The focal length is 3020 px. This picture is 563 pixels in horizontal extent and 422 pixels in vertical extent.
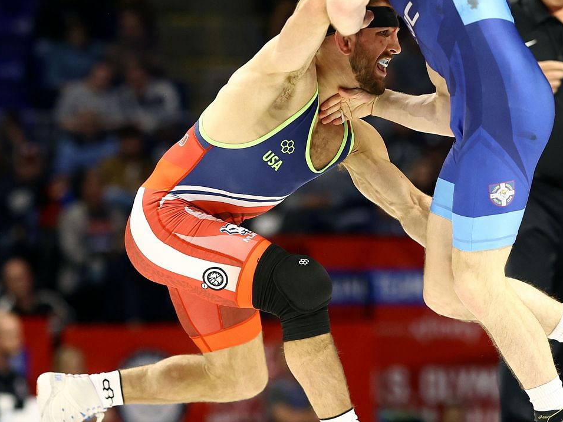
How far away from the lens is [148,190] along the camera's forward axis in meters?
9.21

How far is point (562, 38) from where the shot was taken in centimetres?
1051

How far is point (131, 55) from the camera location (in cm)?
2172

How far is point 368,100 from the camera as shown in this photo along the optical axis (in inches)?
353

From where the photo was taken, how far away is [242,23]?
24.3 meters

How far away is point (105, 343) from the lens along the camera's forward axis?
16.4m

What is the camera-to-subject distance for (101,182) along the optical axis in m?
18.9

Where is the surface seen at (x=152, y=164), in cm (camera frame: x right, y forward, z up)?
(-84, 1974, 31)

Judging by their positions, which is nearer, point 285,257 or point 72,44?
point 285,257

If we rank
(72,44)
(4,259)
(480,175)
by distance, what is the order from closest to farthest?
(480,175)
(4,259)
(72,44)

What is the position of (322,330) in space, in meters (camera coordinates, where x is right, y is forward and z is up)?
(0.12, 8.62, -0.34)

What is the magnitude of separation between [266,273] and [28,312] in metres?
8.72

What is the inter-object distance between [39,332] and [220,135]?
724 cm

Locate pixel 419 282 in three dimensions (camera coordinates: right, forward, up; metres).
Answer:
(0.82, 17.93, -0.42)

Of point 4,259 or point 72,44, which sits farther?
point 72,44

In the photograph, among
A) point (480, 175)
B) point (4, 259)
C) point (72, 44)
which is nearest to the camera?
point (480, 175)

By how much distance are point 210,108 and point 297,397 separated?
735 cm

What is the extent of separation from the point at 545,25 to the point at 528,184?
2304 mm

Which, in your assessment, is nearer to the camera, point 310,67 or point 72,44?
point 310,67

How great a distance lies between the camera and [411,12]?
328 inches

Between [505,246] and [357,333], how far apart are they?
8.16 metres

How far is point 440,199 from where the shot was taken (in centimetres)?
853

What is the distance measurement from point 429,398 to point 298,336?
30.4ft
